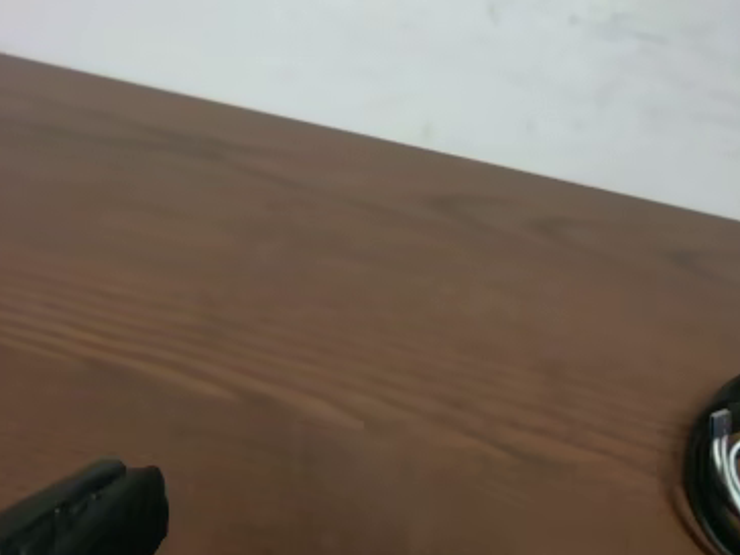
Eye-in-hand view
What distance is point (598, 51) from the camera at?
Answer:
about 20.1 inches
What distance is point (74, 74) from the camera at?
Answer:
about 24.7 inches
What distance is point (55, 208) from the camera at?
Answer:
about 17.6 inches
What distance is point (523, 360) from the camera at?
Answer:
about 14.7 inches
What distance is point (265, 5) from the camera at?
Answer:
about 21.7 inches
